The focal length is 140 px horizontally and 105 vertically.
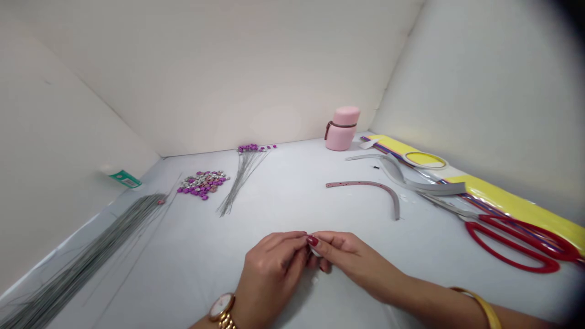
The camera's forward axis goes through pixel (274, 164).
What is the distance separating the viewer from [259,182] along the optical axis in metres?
0.372

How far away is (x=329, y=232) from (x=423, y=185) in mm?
291

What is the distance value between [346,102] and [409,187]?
17.82 inches

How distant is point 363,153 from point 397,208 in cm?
23.6

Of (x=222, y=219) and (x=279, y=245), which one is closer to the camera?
(x=279, y=245)

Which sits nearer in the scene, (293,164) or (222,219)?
(222,219)

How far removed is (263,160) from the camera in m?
0.453

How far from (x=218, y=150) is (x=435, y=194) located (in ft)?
2.007

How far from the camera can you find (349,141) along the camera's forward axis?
0.458 meters

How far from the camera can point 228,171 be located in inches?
16.36

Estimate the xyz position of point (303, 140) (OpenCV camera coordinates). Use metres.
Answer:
(0.111, -0.126, 0.554)

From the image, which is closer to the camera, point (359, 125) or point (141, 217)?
point (141, 217)

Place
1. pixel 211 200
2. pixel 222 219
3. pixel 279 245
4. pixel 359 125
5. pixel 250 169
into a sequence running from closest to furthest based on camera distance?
pixel 279 245 < pixel 222 219 < pixel 211 200 < pixel 250 169 < pixel 359 125

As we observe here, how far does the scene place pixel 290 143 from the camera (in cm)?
53.9

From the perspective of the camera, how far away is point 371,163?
15.74 inches

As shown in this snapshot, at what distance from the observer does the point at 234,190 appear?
0.352m

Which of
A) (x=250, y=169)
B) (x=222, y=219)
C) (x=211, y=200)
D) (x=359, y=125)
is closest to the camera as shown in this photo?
(x=222, y=219)

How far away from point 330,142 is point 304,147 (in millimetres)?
89

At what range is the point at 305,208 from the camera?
0.292 m

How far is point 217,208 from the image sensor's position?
0.308 metres

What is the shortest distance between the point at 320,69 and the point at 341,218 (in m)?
0.658

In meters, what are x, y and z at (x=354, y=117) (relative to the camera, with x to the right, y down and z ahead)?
(0.217, -0.172, 0.388)

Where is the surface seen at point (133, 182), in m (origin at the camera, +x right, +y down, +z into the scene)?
(-0.364, 0.059, 0.365)
